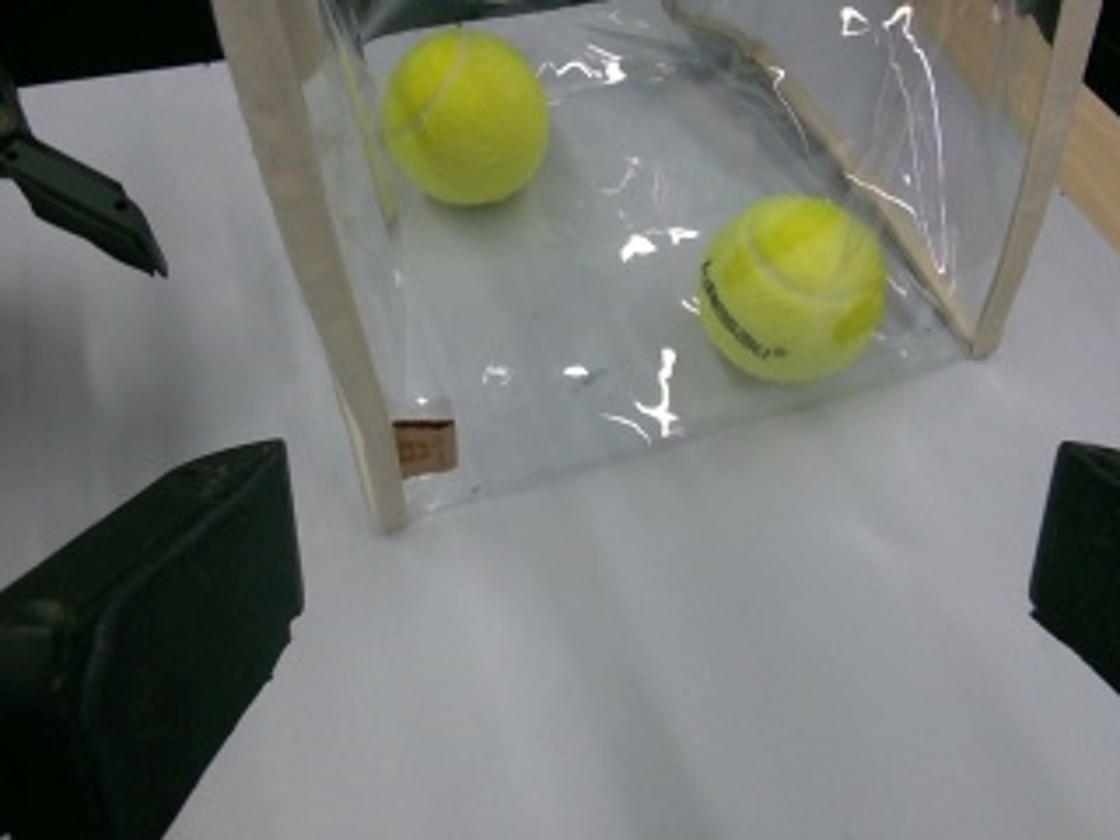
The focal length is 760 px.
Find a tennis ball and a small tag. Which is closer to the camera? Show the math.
Tennis ball: pixel (796, 260), depth ~ 24.8 cm
Small tag: pixel (425, 435), depth ~ 21.8 cm
Depths: 21.8 < 24.8
Closer to the camera: small tag
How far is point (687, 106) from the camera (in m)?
0.38
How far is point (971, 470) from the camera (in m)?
0.28
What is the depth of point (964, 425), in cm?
29.1
